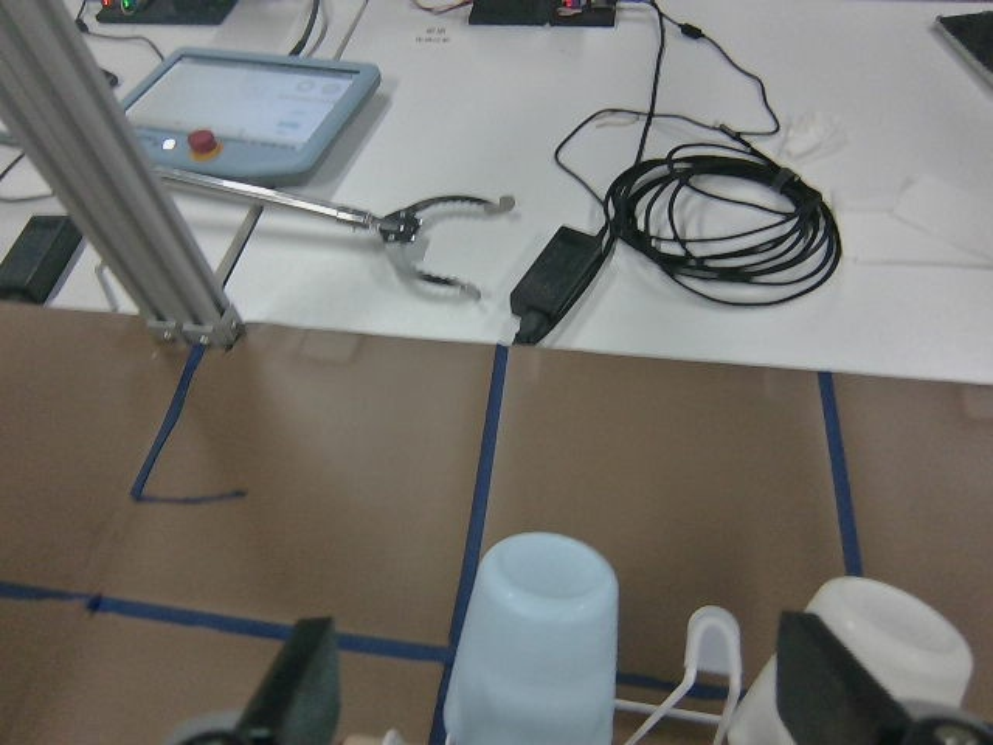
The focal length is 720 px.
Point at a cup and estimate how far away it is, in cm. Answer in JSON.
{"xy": [536, 655], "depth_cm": 28.4}
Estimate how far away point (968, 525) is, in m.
0.45
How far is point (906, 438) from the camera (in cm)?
48.7
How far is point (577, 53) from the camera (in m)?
0.91
